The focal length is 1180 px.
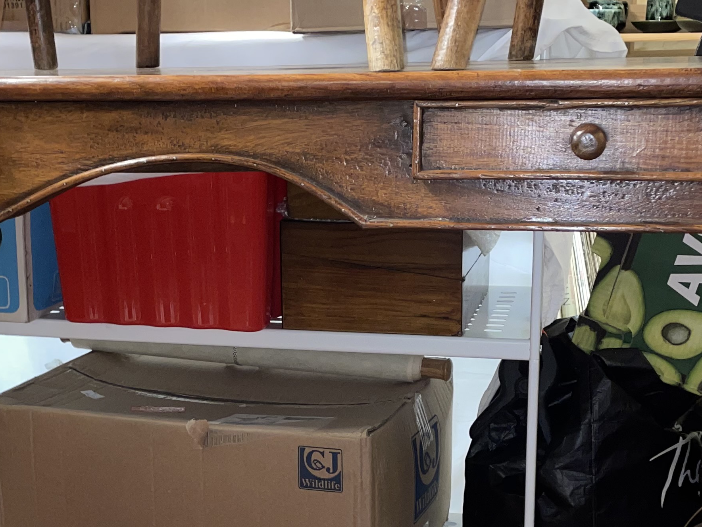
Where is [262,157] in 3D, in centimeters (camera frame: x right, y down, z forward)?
(-8, -9, 102)

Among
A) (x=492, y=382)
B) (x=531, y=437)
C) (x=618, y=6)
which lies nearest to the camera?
(x=531, y=437)

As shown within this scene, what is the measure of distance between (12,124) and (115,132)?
0.10 m

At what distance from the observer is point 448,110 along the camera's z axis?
3.23ft

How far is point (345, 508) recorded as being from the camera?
158cm

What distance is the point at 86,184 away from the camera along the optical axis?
173 centimetres

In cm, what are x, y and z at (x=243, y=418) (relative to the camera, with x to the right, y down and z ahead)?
(-15, 22, 165)

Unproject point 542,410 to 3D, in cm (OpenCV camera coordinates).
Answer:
(27, 21, 166)

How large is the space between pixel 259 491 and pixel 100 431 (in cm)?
25

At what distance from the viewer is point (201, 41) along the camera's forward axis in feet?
5.59

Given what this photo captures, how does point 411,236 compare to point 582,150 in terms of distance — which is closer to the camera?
point 582,150

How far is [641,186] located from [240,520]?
0.87 m

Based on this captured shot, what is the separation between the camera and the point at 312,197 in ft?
5.84

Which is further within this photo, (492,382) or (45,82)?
(492,382)

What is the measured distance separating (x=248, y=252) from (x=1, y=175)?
2.08ft

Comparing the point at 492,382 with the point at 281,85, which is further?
the point at 492,382

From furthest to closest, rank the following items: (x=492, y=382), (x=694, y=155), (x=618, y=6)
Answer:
1. (x=618, y=6)
2. (x=492, y=382)
3. (x=694, y=155)

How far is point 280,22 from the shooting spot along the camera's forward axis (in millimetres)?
1699

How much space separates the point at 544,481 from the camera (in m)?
1.66

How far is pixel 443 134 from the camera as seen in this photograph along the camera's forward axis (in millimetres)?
988

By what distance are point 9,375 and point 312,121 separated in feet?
5.17

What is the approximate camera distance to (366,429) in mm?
1583

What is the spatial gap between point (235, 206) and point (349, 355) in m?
0.34
